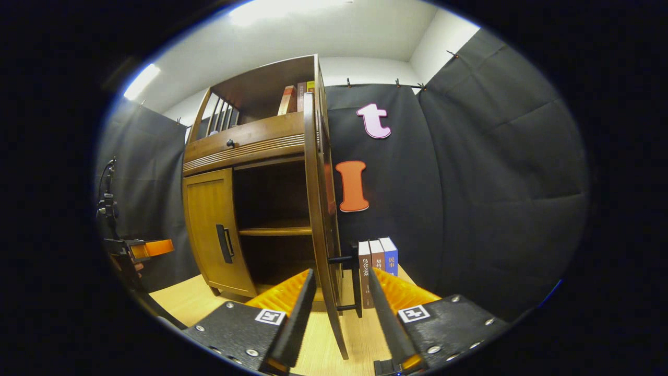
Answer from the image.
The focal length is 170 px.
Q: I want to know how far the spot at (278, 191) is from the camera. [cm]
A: 73.0
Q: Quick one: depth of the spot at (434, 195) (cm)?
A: 76.2
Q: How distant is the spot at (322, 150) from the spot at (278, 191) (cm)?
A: 42.8
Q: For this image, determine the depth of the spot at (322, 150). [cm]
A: 38.4
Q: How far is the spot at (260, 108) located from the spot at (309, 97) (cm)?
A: 79.4
